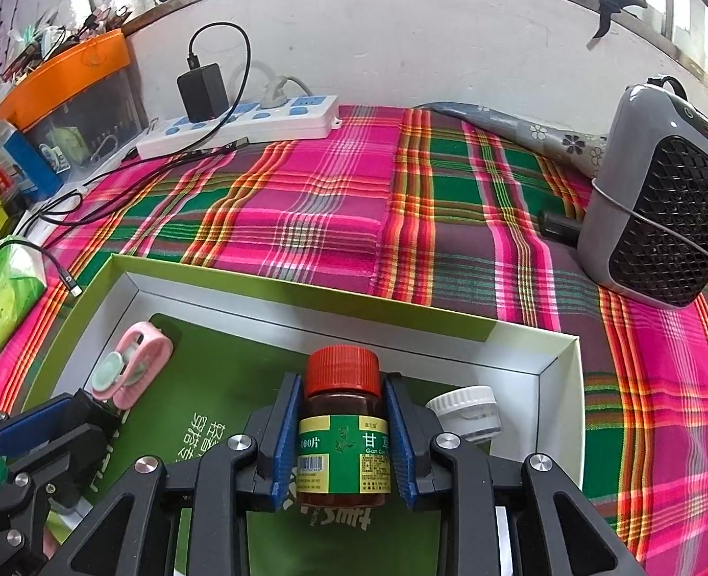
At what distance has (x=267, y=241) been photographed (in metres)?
0.190

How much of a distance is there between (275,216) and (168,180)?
16.9 cm

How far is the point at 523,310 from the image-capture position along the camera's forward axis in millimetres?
153

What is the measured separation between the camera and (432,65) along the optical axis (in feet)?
0.994

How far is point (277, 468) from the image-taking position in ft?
0.228

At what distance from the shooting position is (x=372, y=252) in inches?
7.02

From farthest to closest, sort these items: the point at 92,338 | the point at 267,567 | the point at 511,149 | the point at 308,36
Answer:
the point at 308,36 > the point at 511,149 > the point at 92,338 > the point at 267,567

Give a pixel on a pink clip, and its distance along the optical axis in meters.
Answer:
[133, 364], 0.119 meters

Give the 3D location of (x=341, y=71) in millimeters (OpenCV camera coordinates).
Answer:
(-13, -278, 335)

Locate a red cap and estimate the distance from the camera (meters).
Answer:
[344, 372], 0.102 meters

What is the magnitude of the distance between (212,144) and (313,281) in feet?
0.794

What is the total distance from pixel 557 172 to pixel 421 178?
152 millimetres

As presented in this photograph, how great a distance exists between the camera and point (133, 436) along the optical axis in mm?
112

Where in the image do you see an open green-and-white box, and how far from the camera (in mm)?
(291,313), 137 mm

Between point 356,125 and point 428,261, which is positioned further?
point 356,125

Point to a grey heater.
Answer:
(664, 201)

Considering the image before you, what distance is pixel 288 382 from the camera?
10.6 cm

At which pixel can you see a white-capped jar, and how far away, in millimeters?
(467,410), 96 millimeters

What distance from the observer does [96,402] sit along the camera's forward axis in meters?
0.103

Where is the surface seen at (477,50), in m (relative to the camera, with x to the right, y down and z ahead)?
(0.148, -0.281, 0.272)

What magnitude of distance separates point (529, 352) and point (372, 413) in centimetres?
7.1

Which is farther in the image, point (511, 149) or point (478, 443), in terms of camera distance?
point (511, 149)
